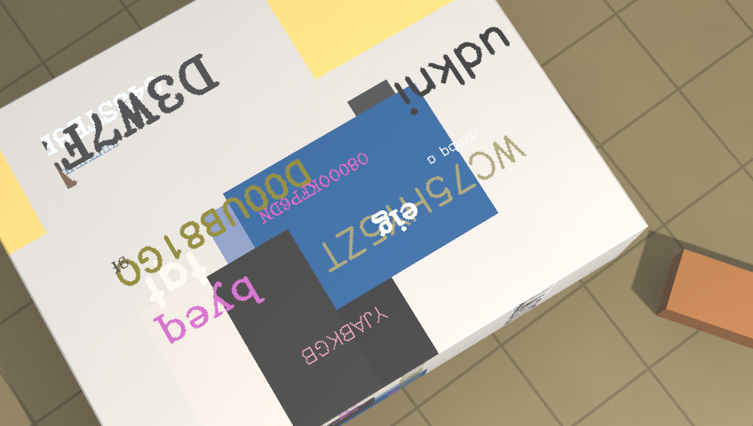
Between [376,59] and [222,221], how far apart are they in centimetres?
8.4

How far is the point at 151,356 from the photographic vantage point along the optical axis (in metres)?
0.42

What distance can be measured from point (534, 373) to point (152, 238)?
162mm

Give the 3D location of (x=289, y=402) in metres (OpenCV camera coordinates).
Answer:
(-0.030, 0.067, 0.418)

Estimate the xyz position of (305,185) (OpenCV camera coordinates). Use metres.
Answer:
(-0.026, -0.010, 0.436)

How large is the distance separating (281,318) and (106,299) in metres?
0.06

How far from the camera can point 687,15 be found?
1.690 ft

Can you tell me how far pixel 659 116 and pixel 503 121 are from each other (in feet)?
0.32

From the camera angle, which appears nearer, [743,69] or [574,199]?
[574,199]

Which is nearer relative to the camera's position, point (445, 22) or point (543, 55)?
point (445, 22)

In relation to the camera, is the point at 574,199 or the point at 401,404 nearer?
the point at 574,199

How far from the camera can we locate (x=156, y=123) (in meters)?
0.44

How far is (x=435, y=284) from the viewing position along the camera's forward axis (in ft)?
1.40

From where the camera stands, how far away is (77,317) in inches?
16.75

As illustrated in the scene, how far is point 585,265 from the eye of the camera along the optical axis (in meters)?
0.44

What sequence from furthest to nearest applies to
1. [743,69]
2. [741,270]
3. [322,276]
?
[743,69], [741,270], [322,276]

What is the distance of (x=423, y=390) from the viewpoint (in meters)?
0.48

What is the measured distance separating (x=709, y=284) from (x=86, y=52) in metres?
0.28

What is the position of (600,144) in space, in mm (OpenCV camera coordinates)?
(94, -29, 502)

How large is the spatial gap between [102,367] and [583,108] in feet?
0.74

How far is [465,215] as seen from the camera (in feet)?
1.42

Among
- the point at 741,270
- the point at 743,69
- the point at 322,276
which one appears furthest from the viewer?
the point at 743,69

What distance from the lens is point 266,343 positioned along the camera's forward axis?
42.3cm
